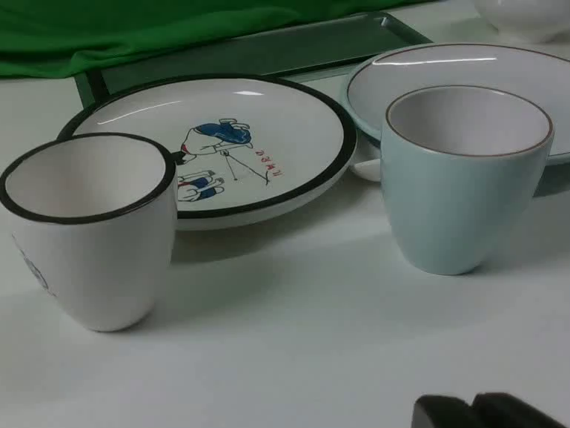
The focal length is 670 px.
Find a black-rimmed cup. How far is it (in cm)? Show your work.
Position in the image: (87, 188)
Opposite edges: (85, 134), (90, 329)
Size in the image = √((90 - 85)² + (329 - 134)²) = 195 px
True size ≈ 9.2 cm
Distance = focal length · true size / size in the image = 670 · 9.2 / 195 = 31.6 cm
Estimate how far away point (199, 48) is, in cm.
59.6
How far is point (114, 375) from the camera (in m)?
0.30
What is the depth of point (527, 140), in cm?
31.2
